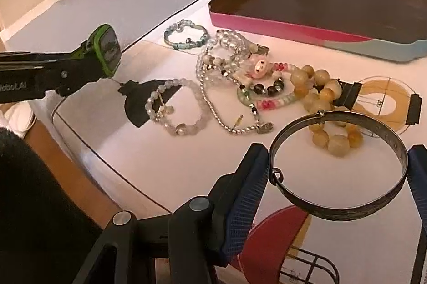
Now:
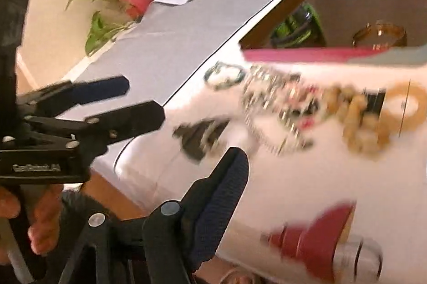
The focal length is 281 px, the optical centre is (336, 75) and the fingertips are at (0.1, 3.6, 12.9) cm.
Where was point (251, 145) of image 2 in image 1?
[201, 117]
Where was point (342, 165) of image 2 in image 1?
[303, 159]
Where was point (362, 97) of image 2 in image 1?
[335, 85]
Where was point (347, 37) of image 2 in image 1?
[327, 19]
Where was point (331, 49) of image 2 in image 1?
[308, 28]
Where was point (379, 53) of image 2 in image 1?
[360, 42]
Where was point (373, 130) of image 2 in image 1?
[343, 125]
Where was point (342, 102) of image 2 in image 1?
[311, 88]
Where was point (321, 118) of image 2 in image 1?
[286, 101]
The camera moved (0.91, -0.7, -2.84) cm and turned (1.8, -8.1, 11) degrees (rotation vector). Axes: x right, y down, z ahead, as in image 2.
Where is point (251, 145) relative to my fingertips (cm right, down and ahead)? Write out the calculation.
Same point in image 1: (201, 117)
Lens distortion: too large to triangulate
Estimated depth ≈ 22.1 cm
Right of the camera ≈ -7.1 cm
Down from the camera ≈ 5.8 cm
Offset = (right, down, depth) − fingertips = (-7.1, 5.8, 22.1) − (0.1, 3.6, 12.9) = (-7.2, 2.2, 9.2) cm
Between the fingers? no
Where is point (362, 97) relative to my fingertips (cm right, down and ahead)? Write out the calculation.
Same point in image 1: (335, 85)
Lens distortion: small
Corrected for the turn = (335, 85) rotated by (-1.8, 8.1, -11) degrees = (378, 90)
Disparity in x = 378 − 362 = 16 px
Pixels from centre = 378 − 336 = 42 px
Depth = (focal length × move right − pixels from centre × move ahead) ÷ disparity = (281 × 0.91 − 42 × (-2.84)) ÷ 16 = (255.71 − (-119.28)) ÷ 16 = 374.99 ÷ 16 = 23.4 cm
Right of the camera = (x − centre x) × depth ÷ focal length = (362 − 336) × 23.4 ÷ 281 = 2.2 cm
Down from the camera = (y − centre y) × depth ÷ focal length = (97 − 75) × 23.4 ÷ 281 = 1.8 cm
Offset = (right, down, depth) − fingertips = (2.2, 1.8, 23.4) − (0.1, 3.6, 12.9) = (2.1, -1.8, 10.5) cm
Between the fingers? no
